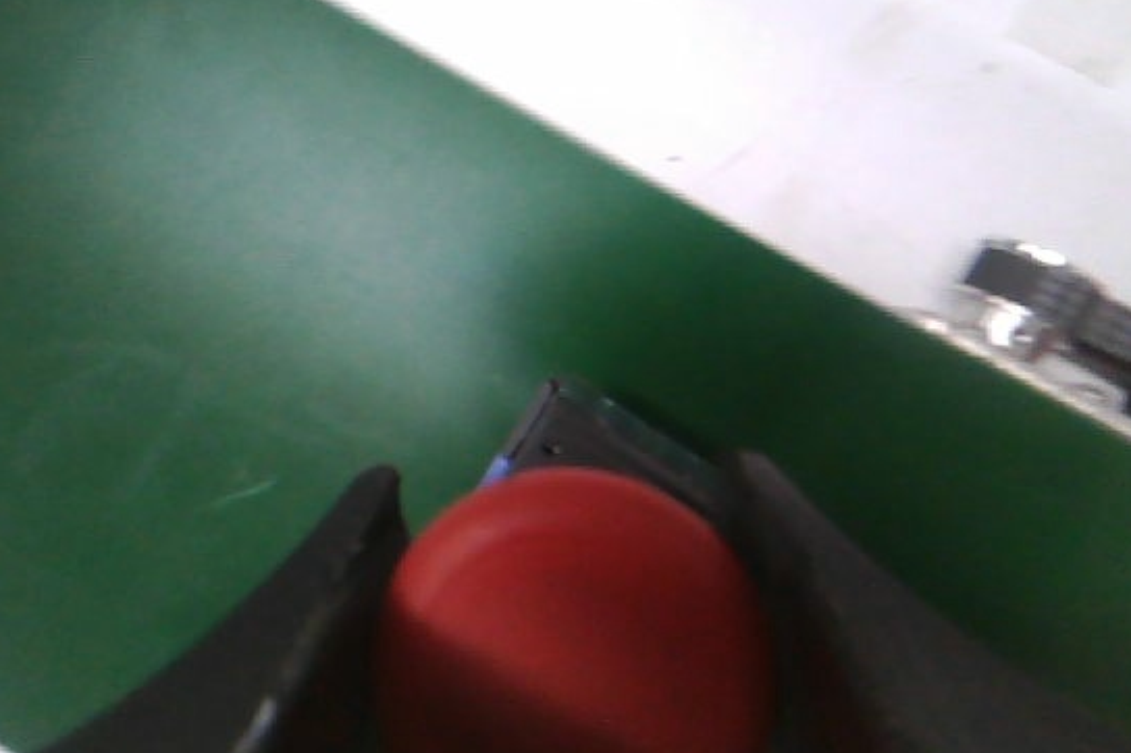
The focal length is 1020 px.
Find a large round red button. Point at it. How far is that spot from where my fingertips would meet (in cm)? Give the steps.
Where the fingertips would meet: pixel (571, 541), depth: about 11.7 cm
Large round red button: pixel (574, 631), depth: about 8.9 cm
Forward = object depth - fingertip depth = 8.9 - 11.7 = -2.8 cm
Right of the fingertips: about 0.0 cm
Down from the fingertips: about 0.0 cm
Straight-line distance = sqrt(forward^2 + right^2 + down^2) = sqrt((-2.8)^2 + 0.0^2 + 0.0^2) = 2.8 cm
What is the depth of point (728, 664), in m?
0.090
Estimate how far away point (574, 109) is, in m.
0.256
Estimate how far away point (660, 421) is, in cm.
18.8
